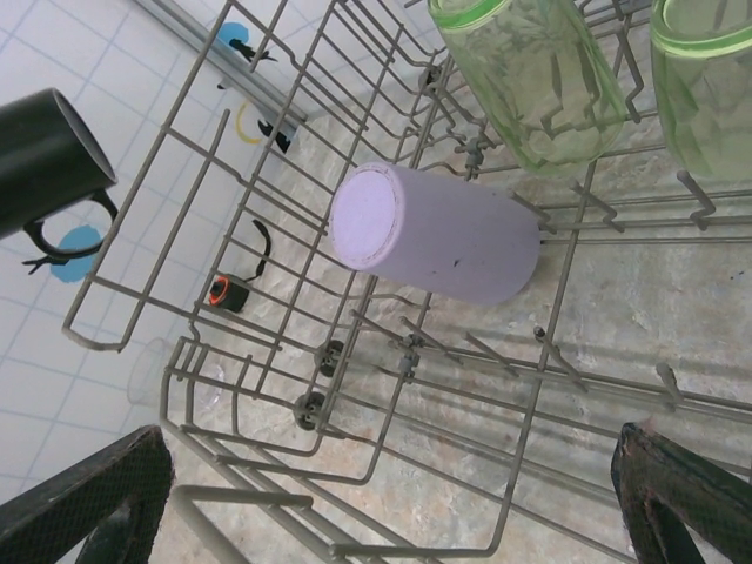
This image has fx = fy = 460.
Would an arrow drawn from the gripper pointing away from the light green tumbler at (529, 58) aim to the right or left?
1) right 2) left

2

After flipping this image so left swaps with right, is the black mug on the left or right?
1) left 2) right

2

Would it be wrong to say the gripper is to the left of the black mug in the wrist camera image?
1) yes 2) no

1

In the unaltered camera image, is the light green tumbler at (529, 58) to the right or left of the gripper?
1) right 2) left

1

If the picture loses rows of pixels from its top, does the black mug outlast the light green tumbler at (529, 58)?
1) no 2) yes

2

